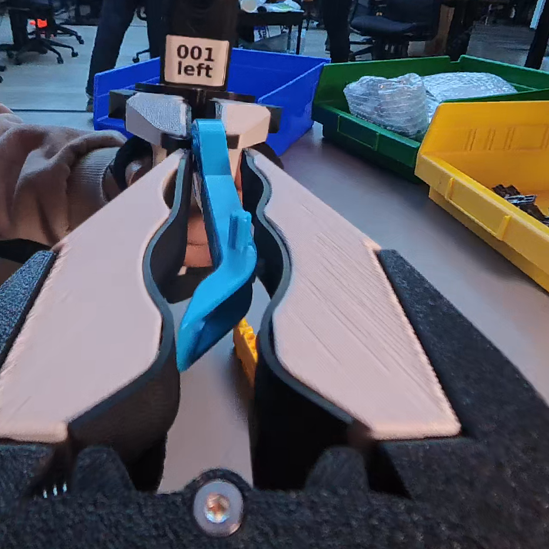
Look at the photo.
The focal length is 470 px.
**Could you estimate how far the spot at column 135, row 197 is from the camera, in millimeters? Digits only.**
106

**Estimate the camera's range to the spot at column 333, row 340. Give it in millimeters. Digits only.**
80

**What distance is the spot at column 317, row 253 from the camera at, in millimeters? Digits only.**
96

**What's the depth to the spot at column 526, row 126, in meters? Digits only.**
0.519

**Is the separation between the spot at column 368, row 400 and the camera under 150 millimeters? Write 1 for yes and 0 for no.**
1

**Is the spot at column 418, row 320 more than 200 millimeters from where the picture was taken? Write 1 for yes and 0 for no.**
0

